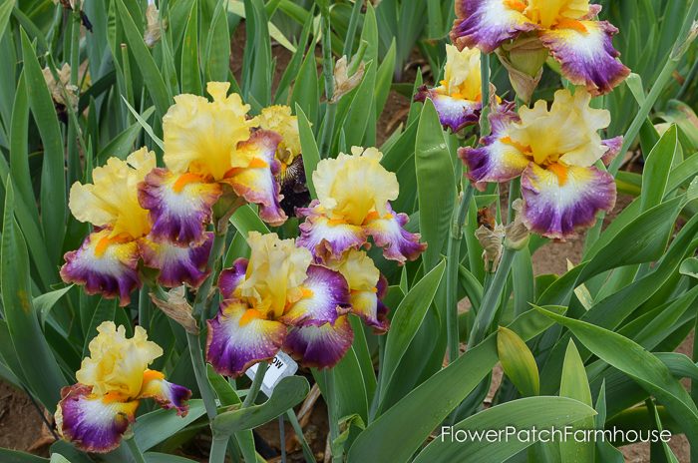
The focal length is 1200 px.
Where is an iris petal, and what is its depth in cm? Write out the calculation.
Position in the image: (258, 175)
Edges: (252, 134), (267, 223)
Apparent span = √((267 - 252)² + (223 - 134)²) = 90 px
Actual span ≈ 7.2 cm
Distance from the camera = focal length × actual span / apparent span = 1200 × 7.2 / 90 = 96.0 cm
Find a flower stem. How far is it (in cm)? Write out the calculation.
Position in the image: (454, 270)
Edges: (450, 360), (468, 185)
Apparent span = √((468 - 450)² + (360 - 185)²) = 176 px
Actual span ≈ 19.2 cm
Distance from the camera = focal length × actual span / apparent span = 1200 × 19.2 / 176 = 130.9 cm
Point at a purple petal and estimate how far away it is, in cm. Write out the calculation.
Position in the image: (564, 199)
Edges: (523, 207), (614, 190)
Apparent span = √((614 - 523)² + (207 - 190)²) = 93 px
Actual span ≈ 8.0 cm
Distance from the camera = focal length × actual span / apparent span = 1200 × 8.0 / 93 = 103.2 cm
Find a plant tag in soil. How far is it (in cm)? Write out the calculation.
Position in the image: (274, 371)
Edges: (252, 379), (294, 361)
Apparent span = √((294 - 252)² + (379 - 361)²) = 46 px
Actual span ≈ 4.4 cm
Distance from the camera = focal length × actual span / apparent span = 1200 × 4.4 / 46 = 114.8 cm
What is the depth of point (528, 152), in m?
1.081
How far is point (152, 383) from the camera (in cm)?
104.5
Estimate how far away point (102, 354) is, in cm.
101.0
